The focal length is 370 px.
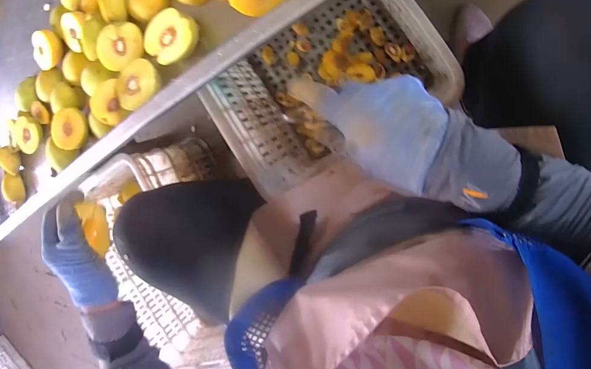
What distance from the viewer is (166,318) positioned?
3.118 ft

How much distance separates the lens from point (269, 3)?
364mm

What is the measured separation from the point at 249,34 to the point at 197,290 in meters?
0.35

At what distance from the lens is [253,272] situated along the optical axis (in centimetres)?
44.8

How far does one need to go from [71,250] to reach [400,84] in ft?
1.15

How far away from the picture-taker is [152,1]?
0.40 meters

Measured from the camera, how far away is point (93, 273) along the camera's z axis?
0.33 metres

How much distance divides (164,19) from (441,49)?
0.36 meters

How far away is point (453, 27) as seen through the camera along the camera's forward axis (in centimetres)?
64.8

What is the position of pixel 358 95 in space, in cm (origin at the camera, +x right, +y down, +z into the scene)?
(5.4, -7.3, 30.0)

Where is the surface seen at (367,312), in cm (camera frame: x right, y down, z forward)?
(4.7, 8.2, 22.2)

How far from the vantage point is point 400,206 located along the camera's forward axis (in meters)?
0.42

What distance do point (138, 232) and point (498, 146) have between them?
0.41m

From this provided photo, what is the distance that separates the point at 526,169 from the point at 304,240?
287 mm

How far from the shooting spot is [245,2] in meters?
0.35

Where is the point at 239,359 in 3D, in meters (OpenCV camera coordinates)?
(-0.038, 0.138, 0.262)

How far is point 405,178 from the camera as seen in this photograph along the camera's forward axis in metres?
0.29
